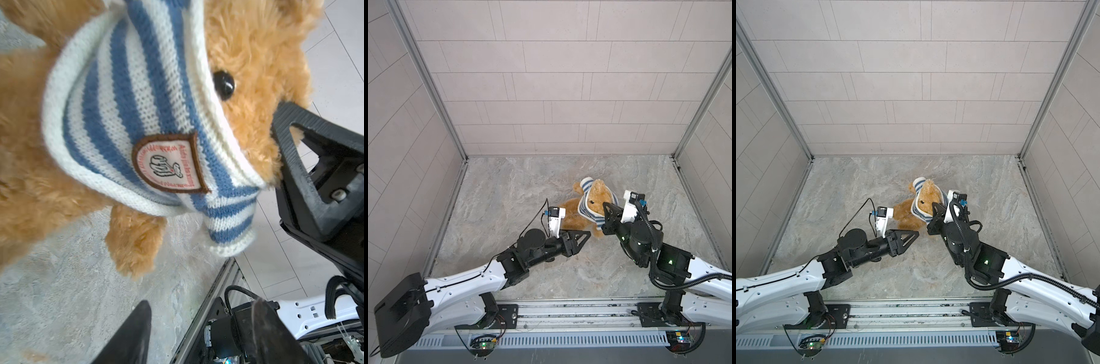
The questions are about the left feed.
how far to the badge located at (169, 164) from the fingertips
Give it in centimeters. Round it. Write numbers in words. Six centimetres.
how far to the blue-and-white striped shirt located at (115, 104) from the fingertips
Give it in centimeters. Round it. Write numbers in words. Nine centimetres.
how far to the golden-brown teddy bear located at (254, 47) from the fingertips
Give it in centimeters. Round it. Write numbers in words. Eleven centimetres.
